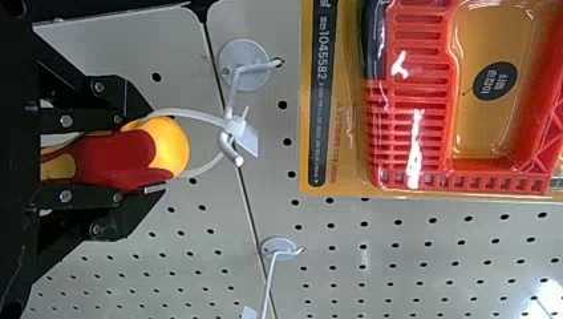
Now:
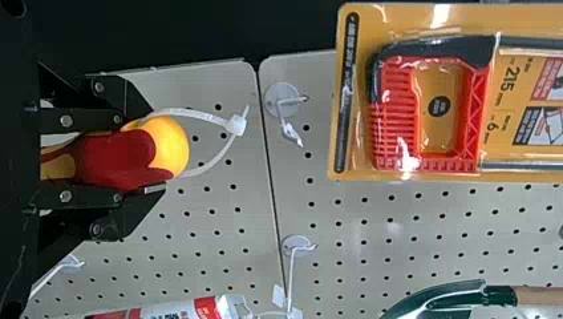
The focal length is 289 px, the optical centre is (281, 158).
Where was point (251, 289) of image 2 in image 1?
[230, 290]
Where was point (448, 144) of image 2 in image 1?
[502, 145]
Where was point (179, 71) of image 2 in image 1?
[93, 24]
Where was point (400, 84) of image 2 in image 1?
[424, 41]
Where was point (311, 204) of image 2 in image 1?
[294, 202]
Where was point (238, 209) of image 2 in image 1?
[202, 207]
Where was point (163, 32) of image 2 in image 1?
out of view
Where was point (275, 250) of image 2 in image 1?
[254, 253]
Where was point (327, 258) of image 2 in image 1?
[317, 262]
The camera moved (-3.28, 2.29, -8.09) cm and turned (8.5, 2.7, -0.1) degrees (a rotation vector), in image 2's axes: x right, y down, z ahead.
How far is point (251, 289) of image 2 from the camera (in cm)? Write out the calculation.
In image 1: (230, 290)
Lens distortion: small
With the camera's turn undone = (230, 290) rotated by (-8.5, -2.7, 0.1) degrees = (210, 348)
Shift in y = 348 - 289 = 59 px
Pixels from centre = 348 - 158 = 190 px
Depth = (focal length * move down - pixels from centre * move ahead) / shift = (289 * 2.29 - 190 * (-8.09)) / 59 = (661.81 - (-1537.1)) / 59 = 2198.91 / 59 = 37.3 cm
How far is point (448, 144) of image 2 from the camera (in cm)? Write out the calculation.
In image 1: (502, 145)
Lens distortion: small
With the camera's turn undone = (502, 145) rotated by (-8.5, -2.7, 0.1) degrees = (482, 188)
Shift in y = 188 - 144 = 44 px
Pixels from centre = 188 - 158 = 30 px
Depth = (focal length * move down - pixels from centre * move ahead) / shift = (289 * 2.29 - 30 * (-8.09)) / 44 = (661.81 - (-242.7)) / 44 = 904.51 / 44 = 20.6 cm
